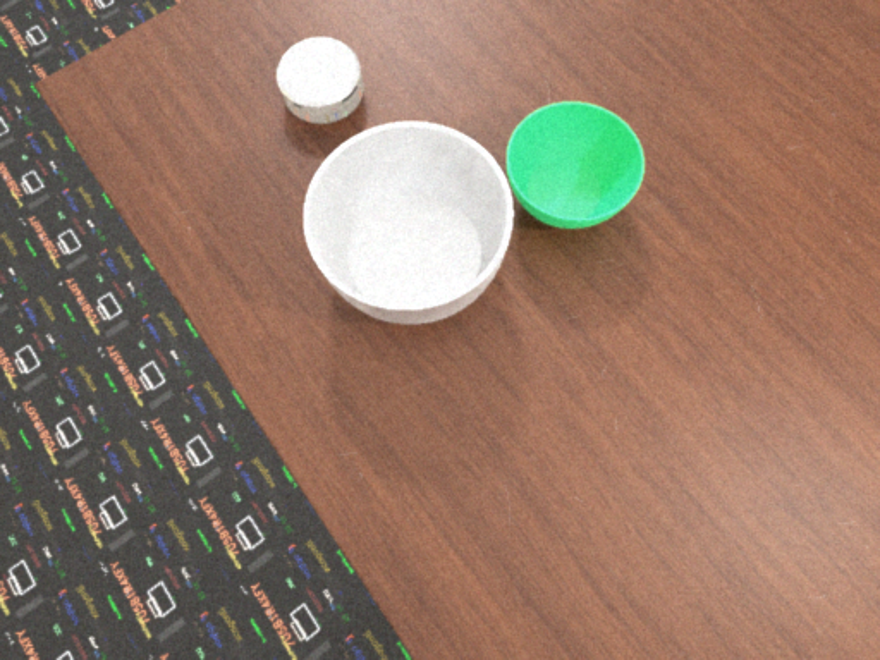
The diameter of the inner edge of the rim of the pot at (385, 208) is 6.5 inches.
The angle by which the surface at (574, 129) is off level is 65 deg.
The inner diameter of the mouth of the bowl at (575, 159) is 4.7 inches.
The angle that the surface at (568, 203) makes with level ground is 0 deg.
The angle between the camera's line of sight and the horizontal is 73 deg.
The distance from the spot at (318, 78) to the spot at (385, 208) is 6.0 inches.
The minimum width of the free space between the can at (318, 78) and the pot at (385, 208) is 3.6 inches.
